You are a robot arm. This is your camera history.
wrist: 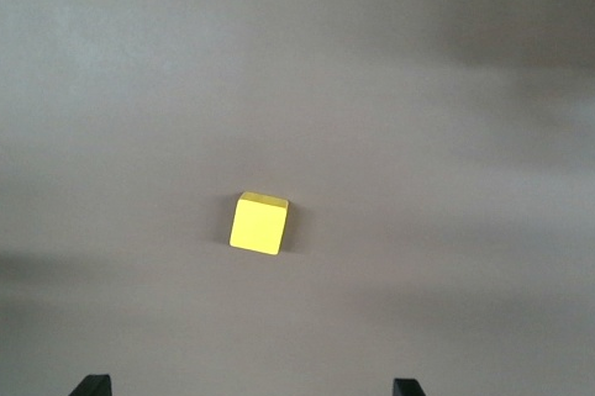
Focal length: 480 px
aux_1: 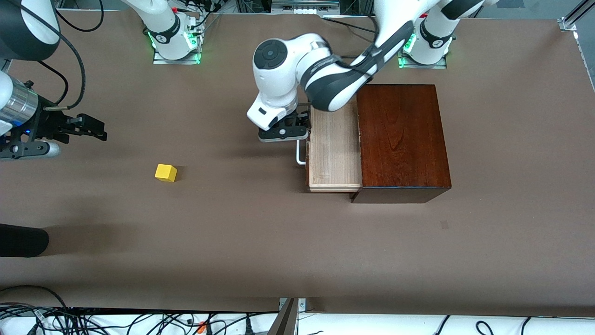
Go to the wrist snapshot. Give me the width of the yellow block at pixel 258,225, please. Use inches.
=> 2.1 inches
